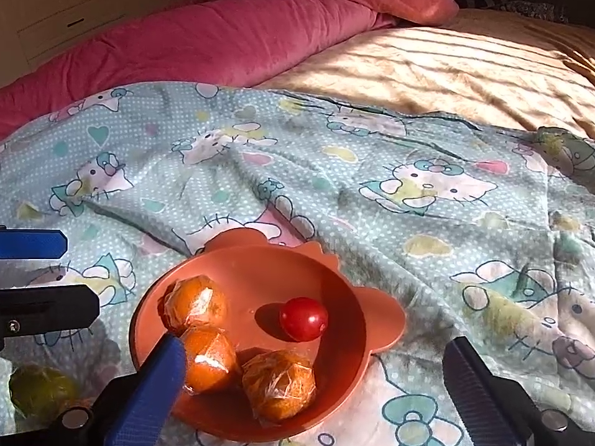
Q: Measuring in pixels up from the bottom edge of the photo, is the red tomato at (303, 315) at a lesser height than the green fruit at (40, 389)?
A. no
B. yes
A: A.
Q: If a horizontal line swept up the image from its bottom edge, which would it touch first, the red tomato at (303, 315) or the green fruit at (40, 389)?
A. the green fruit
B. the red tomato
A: A.
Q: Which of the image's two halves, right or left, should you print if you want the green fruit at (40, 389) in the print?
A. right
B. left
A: B.
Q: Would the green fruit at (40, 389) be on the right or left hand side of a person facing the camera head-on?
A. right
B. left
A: A.
